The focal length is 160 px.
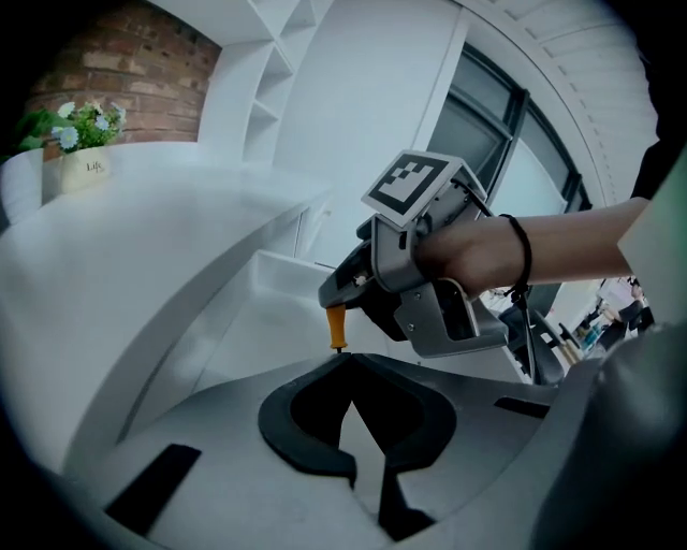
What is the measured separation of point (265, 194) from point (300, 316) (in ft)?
0.708

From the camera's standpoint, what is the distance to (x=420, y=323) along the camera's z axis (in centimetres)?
10.3

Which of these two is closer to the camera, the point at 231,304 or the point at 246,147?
the point at 231,304

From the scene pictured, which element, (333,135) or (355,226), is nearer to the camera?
(333,135)

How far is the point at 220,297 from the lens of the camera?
18.7 centimetres

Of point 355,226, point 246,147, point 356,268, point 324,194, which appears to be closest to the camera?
point 356,268

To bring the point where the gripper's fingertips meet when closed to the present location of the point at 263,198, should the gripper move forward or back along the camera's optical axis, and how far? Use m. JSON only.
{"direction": "forward", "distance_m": 0.056}

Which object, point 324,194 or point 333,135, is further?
point 333,135

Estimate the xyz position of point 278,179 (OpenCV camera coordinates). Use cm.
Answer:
(-16.1, -22.0, 33.0)

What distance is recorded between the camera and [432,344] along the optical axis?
0.096 meters

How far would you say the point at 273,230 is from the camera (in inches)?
4.88

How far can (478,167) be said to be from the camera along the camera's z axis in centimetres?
120.6

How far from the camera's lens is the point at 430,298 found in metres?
0.099

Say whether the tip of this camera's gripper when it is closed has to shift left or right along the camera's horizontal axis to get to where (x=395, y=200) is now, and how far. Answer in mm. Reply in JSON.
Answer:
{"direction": "right", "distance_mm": 27}

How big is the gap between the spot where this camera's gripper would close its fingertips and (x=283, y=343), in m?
0.184

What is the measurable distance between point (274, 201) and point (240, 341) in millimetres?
212

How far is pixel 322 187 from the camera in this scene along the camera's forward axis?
41.4cm

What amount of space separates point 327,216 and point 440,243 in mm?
528

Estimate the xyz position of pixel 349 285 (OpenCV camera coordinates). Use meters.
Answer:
(0.001, 0.010, 0.149)

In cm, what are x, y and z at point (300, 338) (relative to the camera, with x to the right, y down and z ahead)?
(-8.2, 11.0, 26.0)

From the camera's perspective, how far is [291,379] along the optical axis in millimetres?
70

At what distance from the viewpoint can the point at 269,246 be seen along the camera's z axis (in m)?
0.301

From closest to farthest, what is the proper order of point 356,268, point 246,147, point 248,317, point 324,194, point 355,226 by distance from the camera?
point 356,268, point 248,317, point 324,194, point 246,147, point 355,226

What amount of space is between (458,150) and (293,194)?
1788 millimetres

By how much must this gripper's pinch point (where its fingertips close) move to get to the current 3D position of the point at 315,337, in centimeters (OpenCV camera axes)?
(-6.6, 5.7, 16.1)

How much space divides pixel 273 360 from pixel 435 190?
27.7cm

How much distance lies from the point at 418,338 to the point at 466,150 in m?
1.932
